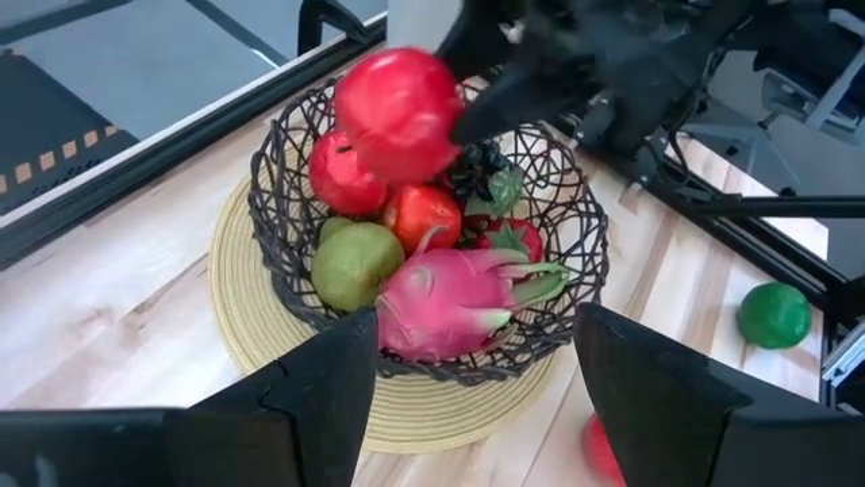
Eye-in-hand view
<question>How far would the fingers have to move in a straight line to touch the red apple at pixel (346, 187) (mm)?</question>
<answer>294 mm</answer>
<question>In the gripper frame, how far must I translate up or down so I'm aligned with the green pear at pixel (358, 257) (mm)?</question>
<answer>down: 72 mm</answer>
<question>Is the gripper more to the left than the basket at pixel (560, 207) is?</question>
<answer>yes</answer>
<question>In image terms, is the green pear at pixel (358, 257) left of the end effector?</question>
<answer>yes</answer>
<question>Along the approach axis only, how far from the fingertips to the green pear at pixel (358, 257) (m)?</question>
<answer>0.232 m</answer>
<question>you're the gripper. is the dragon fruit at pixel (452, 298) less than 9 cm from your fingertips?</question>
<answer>no</answer>
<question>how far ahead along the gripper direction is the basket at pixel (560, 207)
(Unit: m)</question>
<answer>0.360 m</answer>
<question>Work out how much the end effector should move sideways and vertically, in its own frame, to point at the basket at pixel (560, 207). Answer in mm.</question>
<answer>right: 121 mm; down: 64 mm</answer>
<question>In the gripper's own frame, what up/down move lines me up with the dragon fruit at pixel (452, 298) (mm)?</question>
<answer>down: 88 mm</answer>
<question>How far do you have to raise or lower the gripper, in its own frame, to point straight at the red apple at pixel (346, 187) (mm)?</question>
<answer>down: 25 mm</answer>
